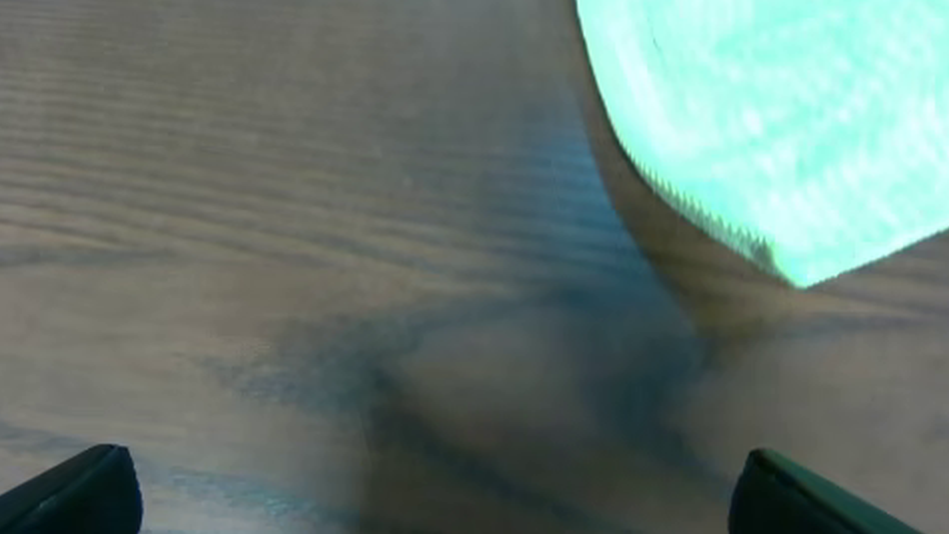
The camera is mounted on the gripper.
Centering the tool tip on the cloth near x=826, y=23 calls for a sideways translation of 15.0 centimeters right.
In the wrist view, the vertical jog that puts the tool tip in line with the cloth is 4.3 centimeters up.
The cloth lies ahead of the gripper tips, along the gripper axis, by 18.5 centimeters.
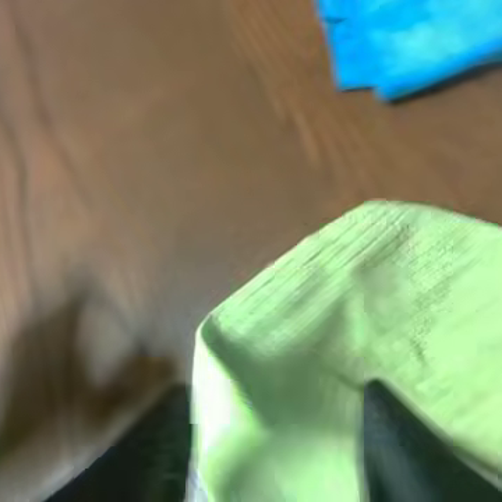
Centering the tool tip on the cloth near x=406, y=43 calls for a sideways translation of 10.2 centimeters right.
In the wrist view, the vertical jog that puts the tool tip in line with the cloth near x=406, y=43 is 7.1 centimeters up.
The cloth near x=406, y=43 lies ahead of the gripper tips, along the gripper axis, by 30.8 centimeters.
